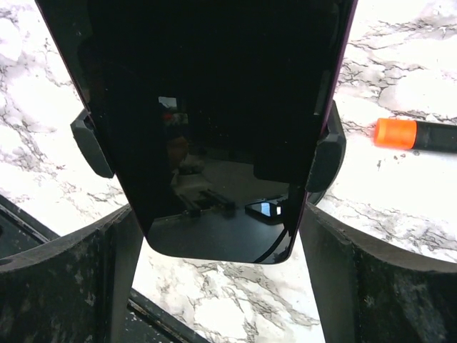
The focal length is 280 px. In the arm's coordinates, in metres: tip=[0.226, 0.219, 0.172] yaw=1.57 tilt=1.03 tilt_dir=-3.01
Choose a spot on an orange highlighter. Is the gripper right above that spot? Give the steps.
Orange highlighter: at (397, 133)
Going straight down, the gripper lands at: (219, 210)
Offset right in the image ≈ 0.137 m
Offset up in the image ≈ 0.070 m
Image right, in the arm's axes = (cos(yaw), sin(yaw)) = (cos(1.57), sin(1.57)) = (0.001, 1.000)
Image up, in the arm's axes = (-sin(yaw), cos(yaw)) = (-1.000, 0.001)
Move = offset right × image right + offset up × image up = 0.137 × (0.001, 1.000) + 0.070 × (-1.000, 0.001) = (-0.070, 0.137) m
New position = tip + move = (0.226, 0.219) + (-0.070, 0.137) = (0.156, 0.356) m
Distance to move = √((-0.070)² + 0.137²) = 0.154 m
Lined up (within 0.02 m)? 0.154 ≥ 0.02, so no
